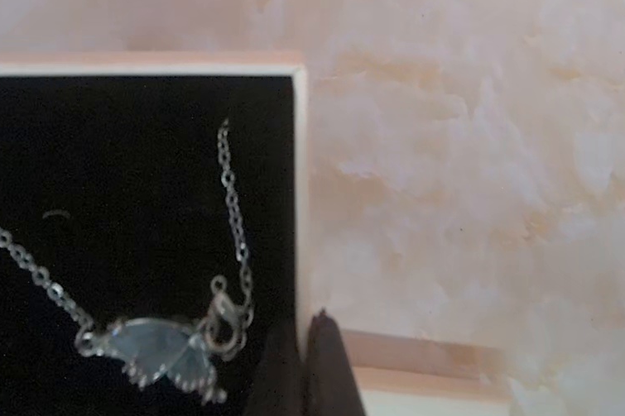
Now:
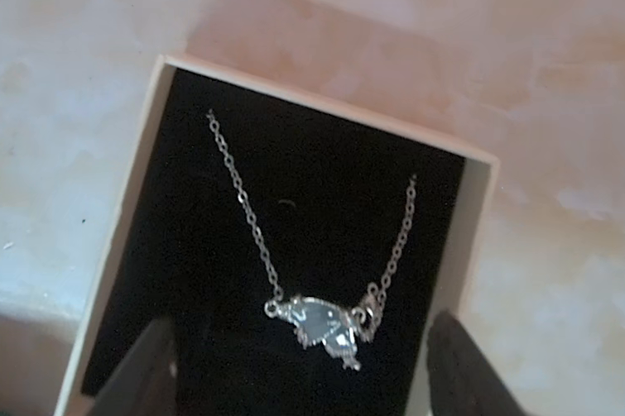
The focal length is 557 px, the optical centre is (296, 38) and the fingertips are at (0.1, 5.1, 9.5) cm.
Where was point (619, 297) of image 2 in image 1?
[388, 230]
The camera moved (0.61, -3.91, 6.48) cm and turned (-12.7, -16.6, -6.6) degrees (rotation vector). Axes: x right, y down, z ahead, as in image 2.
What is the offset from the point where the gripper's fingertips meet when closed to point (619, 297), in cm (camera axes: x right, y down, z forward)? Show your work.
In image 1: (388, 230)
Lens distortion: small
With the camera's turn undone = (388, 230) rotated by (12.7, 16.6, 6.6) degrees = (540, 129)
Disparity in y = 129 - 297 = -168 px
Pixels from centre = 129 - 38 = 91 px
Depth = (focal length · move down - pixels from centre · move ahead) / disparity = (557 · (-3.91) - 91 · 6.48) / (-168) = (-2177.87 - 589.68) / (-168) = -2767.55 / (-168) = 16.5 cm
Right of the camera ≈ 9.6 cm
Down from the camera ≈ 7.2 cm
Offset = (right, down, depth) - fingertips = (9.6, 7.2, 16.5) - (0.1, 5.1, 9.5) = (9.5, 2.1, 7.0) cm
If I closed now, would that point be between the fingertips? no
